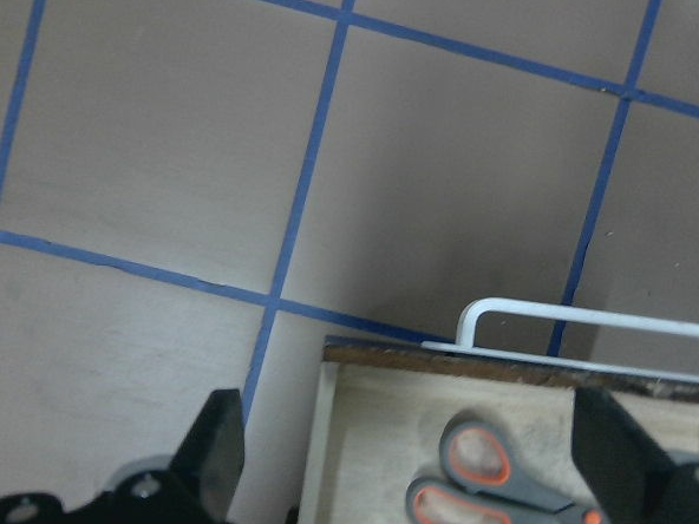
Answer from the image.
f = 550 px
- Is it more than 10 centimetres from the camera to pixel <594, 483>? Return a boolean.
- True
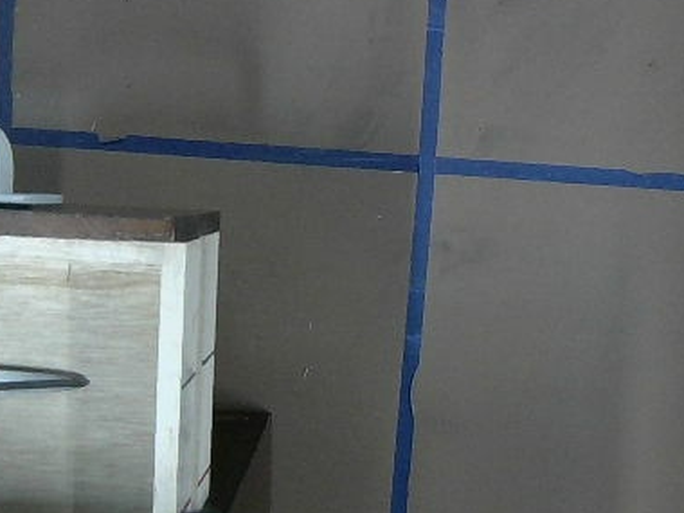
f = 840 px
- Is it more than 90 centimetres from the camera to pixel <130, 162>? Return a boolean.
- False
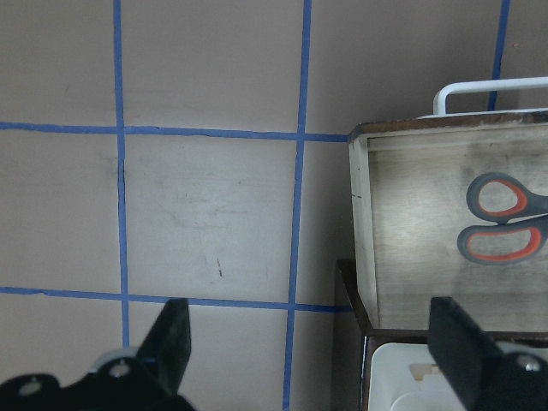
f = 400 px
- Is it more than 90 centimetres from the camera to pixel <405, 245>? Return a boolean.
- False
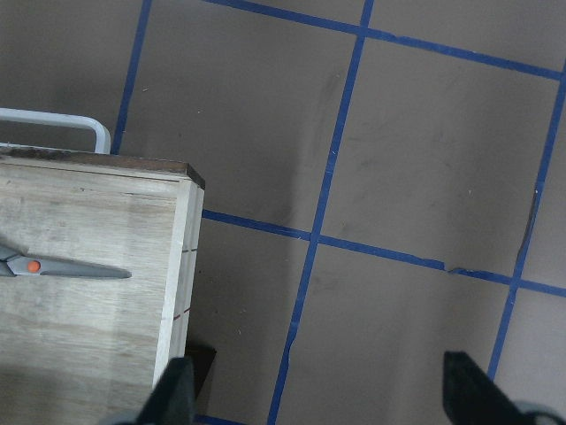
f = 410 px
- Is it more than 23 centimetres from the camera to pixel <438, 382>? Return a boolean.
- True
